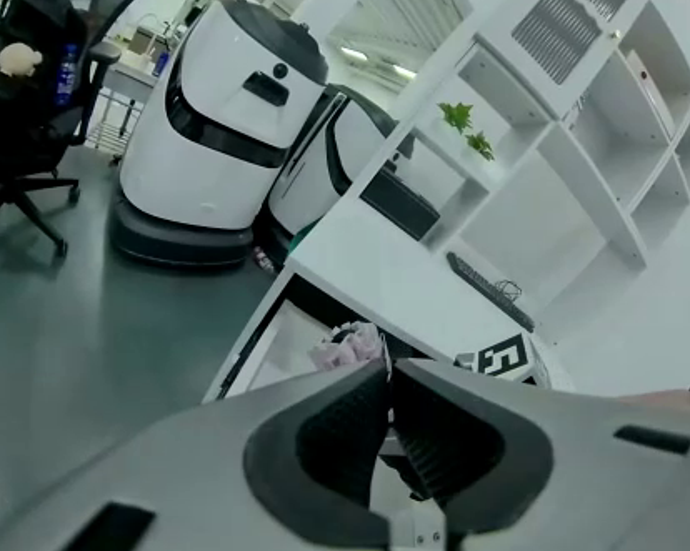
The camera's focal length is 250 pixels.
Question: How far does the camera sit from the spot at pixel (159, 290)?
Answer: Around 92 centimetres.

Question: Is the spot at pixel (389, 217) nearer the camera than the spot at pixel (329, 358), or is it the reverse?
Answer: The spot at pixel (329, 358).

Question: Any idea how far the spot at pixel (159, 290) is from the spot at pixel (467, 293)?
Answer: Around 111 centimetres.

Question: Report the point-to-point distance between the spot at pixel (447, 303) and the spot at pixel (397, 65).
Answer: Around 512 centimetres.

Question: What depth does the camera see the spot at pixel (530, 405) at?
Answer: Around 6 centimetres.

